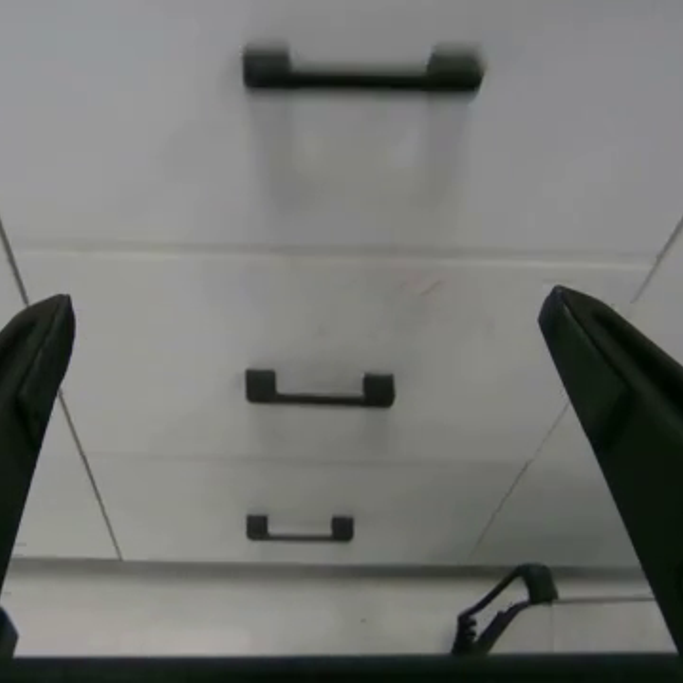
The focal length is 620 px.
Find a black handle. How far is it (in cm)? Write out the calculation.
Pixel: (452, 74)
Endpoints: (243, 70), (482, 70)
Span in the image = 482 - 243 = 239 px
Physical span ≈ 10.5 cm
Depth = focal length * physical span / span in the image = 620 * 10.5 / 239 = 27.2 cm
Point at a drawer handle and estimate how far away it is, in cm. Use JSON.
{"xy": [376, 397], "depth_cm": 42.8}
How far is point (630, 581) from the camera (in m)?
0.677
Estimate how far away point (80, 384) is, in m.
0.437
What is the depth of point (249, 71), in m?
0.268
